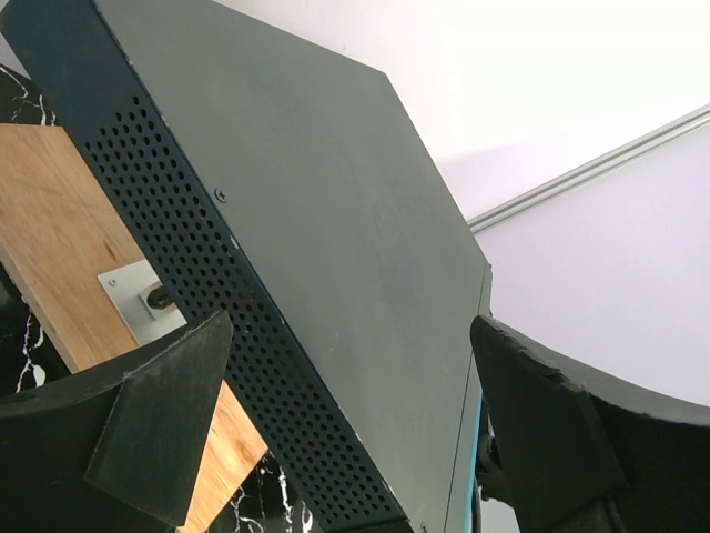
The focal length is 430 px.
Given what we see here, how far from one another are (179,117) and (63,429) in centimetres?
12.4

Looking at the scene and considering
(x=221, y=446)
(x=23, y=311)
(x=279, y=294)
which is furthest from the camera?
(x=221, y=446)

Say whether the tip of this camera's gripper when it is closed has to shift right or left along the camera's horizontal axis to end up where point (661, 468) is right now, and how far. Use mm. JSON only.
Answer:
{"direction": "right", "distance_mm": 44}

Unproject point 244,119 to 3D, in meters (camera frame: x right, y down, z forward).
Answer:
(-0.051, -0.069, 0.196)

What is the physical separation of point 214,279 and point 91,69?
0.283 feet

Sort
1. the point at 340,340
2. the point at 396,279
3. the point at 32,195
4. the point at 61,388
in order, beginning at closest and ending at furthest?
the point at 61,388
the point at 340,340
the point at 396,279
the point at 32,195

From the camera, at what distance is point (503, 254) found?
1.030 metres

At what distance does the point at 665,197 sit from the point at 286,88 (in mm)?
931

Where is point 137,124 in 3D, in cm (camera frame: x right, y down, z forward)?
(-7.9, -5.2, 15.4)

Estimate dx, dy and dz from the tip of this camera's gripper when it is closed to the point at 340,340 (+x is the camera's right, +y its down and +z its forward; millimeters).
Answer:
(-5, 11, 36)

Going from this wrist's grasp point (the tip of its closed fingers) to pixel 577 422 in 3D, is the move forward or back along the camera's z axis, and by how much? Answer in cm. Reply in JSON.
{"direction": "back", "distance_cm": 6.9}

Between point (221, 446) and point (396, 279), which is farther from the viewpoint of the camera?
point (221, 446)

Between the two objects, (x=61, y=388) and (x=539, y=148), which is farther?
(x=539, y=148)

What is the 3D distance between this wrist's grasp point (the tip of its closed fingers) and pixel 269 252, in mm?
46

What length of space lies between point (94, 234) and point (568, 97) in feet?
2.451

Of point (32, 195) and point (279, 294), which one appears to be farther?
point (32, 195)

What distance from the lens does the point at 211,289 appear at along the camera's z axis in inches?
6.54

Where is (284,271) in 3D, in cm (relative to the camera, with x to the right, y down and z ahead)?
(-2.9, 0.0, 17.3)

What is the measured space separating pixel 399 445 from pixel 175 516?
10.6cm

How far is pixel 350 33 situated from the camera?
1.708ft

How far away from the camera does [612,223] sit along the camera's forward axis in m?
0.929

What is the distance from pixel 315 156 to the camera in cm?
24.6

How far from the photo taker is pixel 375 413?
0.184 metres

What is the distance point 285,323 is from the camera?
0.160m

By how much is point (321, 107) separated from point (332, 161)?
0.163 ft

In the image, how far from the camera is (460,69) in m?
0.616

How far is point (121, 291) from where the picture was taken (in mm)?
446
